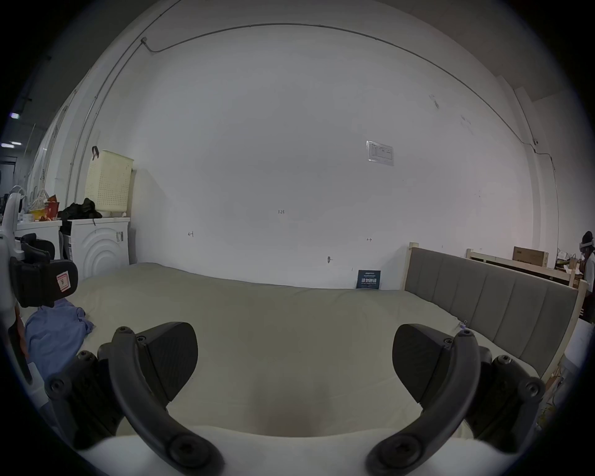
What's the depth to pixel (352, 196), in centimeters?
Around 111 centimeters.
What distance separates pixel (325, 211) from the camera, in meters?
Around 1.11 meters.
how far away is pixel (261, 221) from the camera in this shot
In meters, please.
Around 1.11 meters.
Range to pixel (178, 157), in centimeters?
Around 105 centimeters.
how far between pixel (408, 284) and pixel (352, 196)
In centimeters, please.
Around 72 centimeters.
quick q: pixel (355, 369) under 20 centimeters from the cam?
No.
